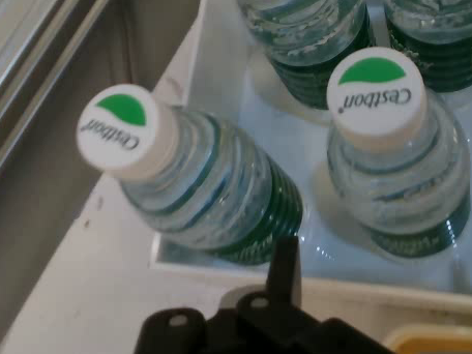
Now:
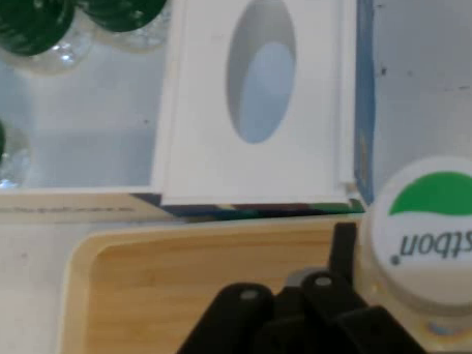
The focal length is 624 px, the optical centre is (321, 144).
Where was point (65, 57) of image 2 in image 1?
hidden
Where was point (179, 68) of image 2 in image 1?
out of view
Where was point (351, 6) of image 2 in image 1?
out of view
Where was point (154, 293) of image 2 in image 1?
out of view
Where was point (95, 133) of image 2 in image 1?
hidden
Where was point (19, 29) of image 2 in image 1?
hidden
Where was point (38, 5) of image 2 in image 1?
hidden
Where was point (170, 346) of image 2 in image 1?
out of view
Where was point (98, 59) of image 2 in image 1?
hidden
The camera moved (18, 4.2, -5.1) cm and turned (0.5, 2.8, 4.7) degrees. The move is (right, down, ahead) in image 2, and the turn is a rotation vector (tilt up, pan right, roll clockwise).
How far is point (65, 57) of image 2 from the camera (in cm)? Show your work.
Same point in image 1: hidden, so can't triangulate
Estimated depth: about 44.2 cm
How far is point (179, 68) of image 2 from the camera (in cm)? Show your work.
Same point in image 1: out of view, so can't triangulate
Estimated depth: about 35.4 cm
